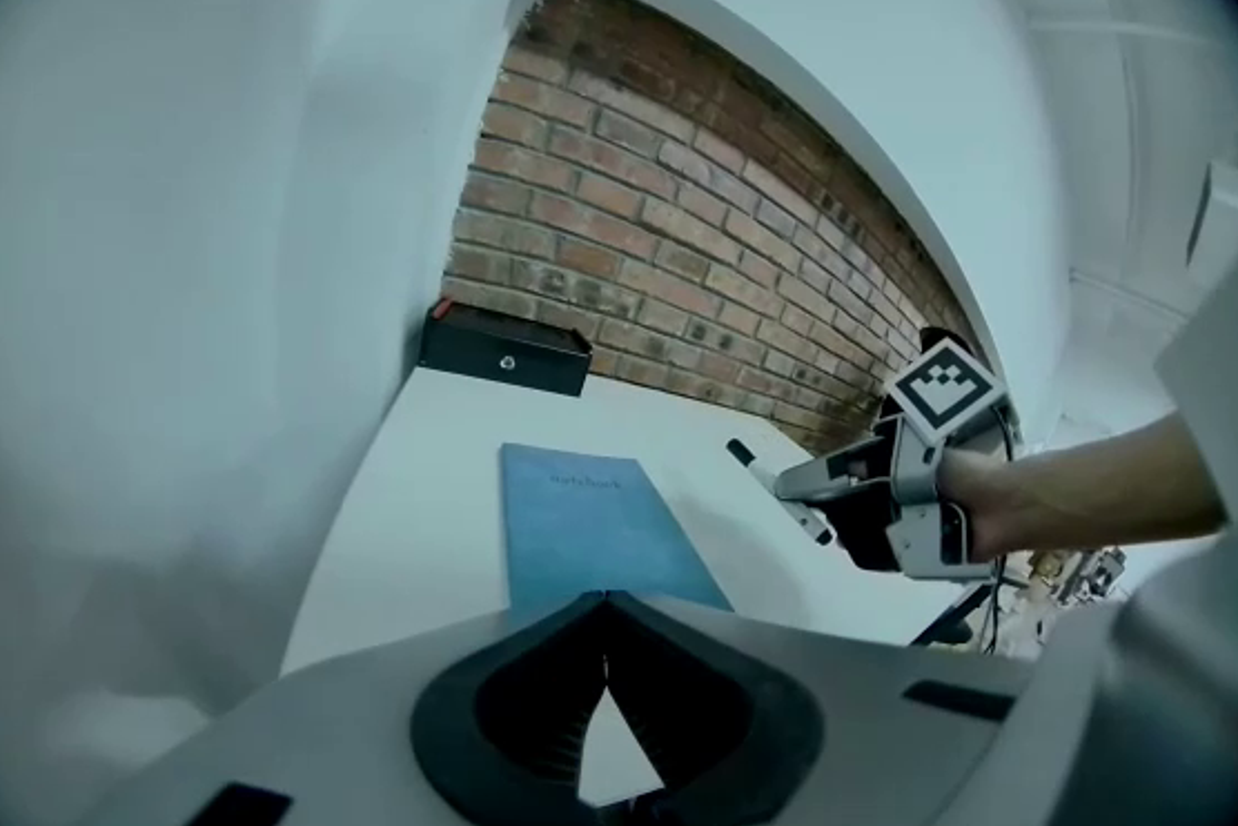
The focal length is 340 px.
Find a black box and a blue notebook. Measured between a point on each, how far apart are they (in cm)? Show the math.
Black box: at (466, 339), depth ~ 43.8 cm
Blue notebook: at (584, 522), depth ~ 26.3 cm
Offset in the image plane ~ 26.0 cm
Depth offset = 43.8 - 26.3 = 17.5 cm
Total distance = sqrt(offset in the image plane**2 + depth offset**2) = sqrt(26.0**2 + 17.5**2) = 31.3 cm
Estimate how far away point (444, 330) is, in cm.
42.4
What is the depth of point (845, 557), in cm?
35.5
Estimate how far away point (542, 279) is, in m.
0.56
